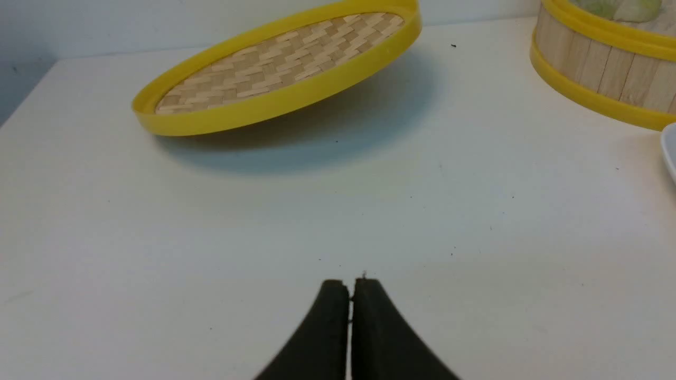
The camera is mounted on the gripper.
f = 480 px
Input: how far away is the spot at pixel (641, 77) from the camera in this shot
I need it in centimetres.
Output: about 36.2 cm
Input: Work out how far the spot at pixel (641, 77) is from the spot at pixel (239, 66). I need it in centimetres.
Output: about 36.8 cm
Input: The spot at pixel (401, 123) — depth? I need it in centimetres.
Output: about 42.4 cm
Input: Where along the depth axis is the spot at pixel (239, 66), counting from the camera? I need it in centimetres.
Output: about 50.7 cm
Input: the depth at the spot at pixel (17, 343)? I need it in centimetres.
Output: about 28.0 cm
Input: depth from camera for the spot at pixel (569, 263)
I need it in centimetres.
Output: about 29.3 cm
